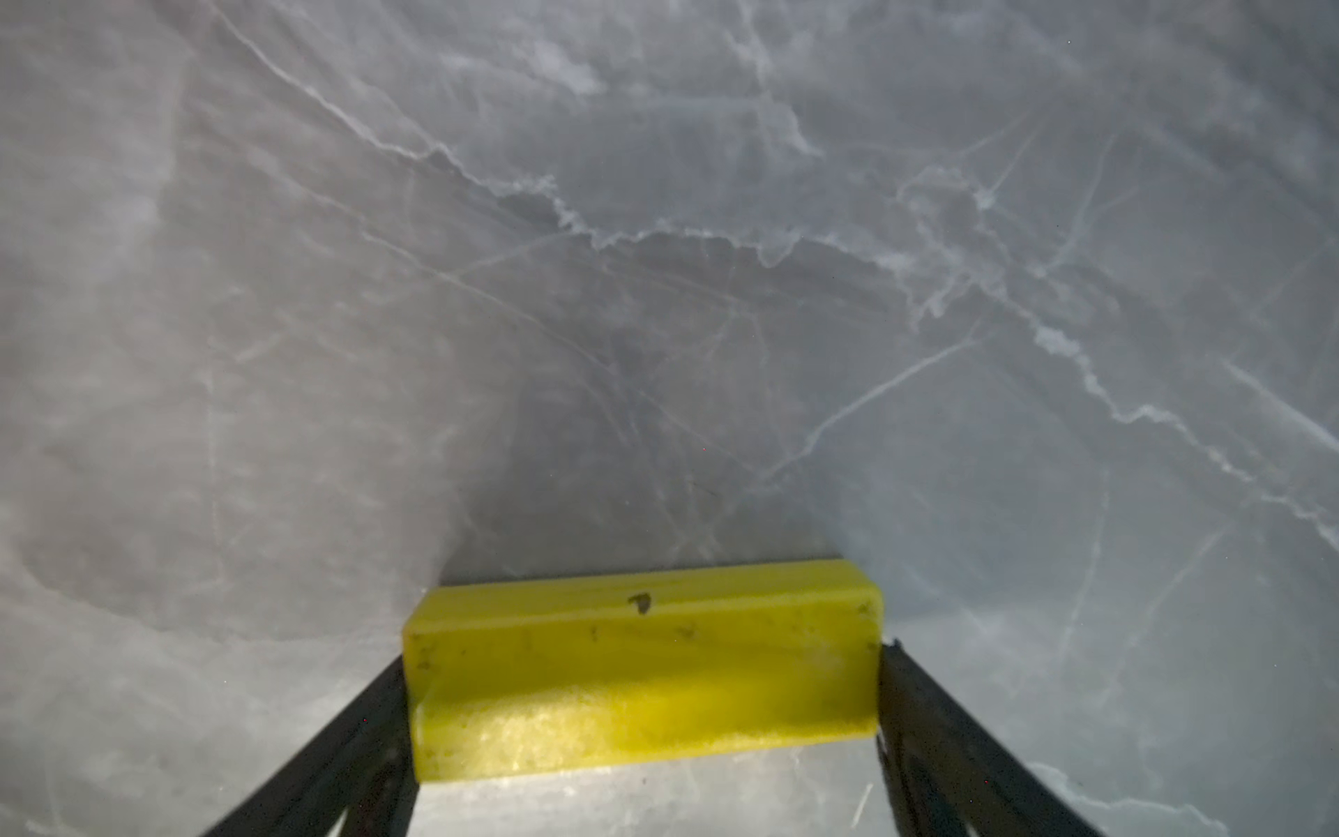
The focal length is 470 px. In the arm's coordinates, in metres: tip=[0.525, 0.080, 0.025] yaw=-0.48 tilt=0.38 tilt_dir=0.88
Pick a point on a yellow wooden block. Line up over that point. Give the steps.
Yellow wooden block: pixel (644, 667)
Spot straight below the gripper: (658, 677)
Offset right in the picture ≈ -0.003 m
Offset up in the picture ≈ 0.008 m
Picture right, in the arm's axes = (cos(yaw), sin(yaw)) = (cos(-0.48), sin(-0.48)) = (0.887, -0.462)
Picture up, in the arm's axes = (-sin(yaw), cos(yaw)) = (0.462, 0.887)
Move = offset right × picture right + offset up × picture up = -0.003 × (0.887, -0.462) + 0.008 × (0.462, 0.887) = (0.001, 0.008) m
Target = tip + move = (0.525, 0.080) + (0.001, 0.008) = (0.526, 0.088) m
Length of the move = √(0.001² + 0.008²) = 0.008 m
Lined up to begin with (within 0.02 m)? 0.008 < 0.02, so yes
